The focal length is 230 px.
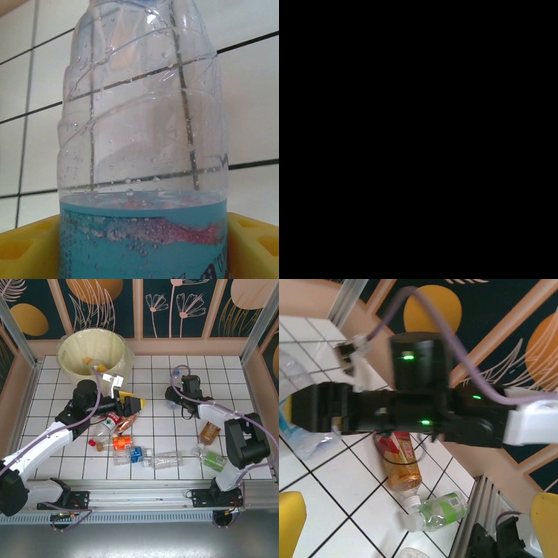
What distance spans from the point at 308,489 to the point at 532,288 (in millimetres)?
655

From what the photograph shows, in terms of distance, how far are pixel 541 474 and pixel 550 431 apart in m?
0.514

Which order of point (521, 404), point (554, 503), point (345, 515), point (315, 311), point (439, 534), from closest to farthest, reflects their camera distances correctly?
point (554, 503) < point (521, 404) < point (345, 515) < point (439, 534) < point (315, 311)

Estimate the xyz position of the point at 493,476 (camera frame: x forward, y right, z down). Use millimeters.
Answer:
(756, 245, 192)

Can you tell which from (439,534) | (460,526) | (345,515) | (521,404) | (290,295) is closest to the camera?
(521,404)

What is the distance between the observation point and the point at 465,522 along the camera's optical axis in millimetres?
556

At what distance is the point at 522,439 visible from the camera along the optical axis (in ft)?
0.871

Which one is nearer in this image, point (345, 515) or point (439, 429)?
point (439, 429)

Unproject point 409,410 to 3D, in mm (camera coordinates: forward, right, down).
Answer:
(282, -10, -10)

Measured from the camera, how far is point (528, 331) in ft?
1.944

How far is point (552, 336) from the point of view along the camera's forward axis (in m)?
0.576

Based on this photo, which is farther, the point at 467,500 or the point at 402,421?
the point at 467,500

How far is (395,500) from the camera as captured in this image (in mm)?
462

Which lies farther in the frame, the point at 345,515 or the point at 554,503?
the point at 345,515

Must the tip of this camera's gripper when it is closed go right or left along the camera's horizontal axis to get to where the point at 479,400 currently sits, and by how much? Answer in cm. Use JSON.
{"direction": "right", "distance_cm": 7.0}

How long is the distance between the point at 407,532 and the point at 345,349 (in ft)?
1.130

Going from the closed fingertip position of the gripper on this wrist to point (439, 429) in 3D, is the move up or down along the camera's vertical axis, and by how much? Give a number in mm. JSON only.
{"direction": "up", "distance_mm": 22}

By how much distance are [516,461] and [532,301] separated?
44.6 centimetres

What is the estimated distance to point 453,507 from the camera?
0.472m

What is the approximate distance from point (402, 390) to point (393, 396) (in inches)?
1.27

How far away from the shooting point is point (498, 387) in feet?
0.975

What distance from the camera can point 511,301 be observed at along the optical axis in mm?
585

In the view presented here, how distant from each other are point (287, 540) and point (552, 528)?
0.096 metres

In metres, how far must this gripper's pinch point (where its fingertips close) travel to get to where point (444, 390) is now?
0.184

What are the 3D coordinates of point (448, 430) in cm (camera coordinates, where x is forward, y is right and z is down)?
(26.7, 3.5, 1.4)

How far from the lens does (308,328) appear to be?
640 millimetres

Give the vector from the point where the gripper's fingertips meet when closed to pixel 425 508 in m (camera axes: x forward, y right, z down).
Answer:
(0.345, 0.014, 0.137)
